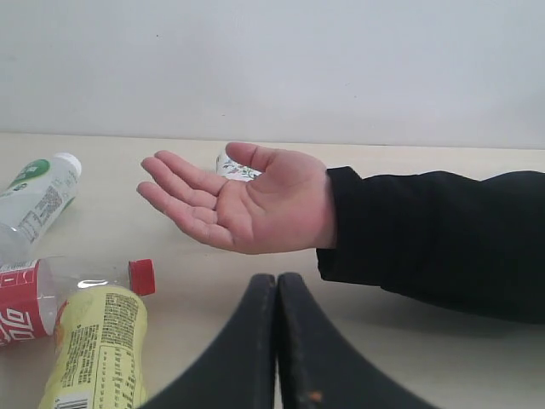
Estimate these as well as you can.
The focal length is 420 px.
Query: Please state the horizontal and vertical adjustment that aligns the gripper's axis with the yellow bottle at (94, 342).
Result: left by 4.4 in and down by 4.4 in
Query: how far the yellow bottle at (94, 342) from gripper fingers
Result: 7.9 in
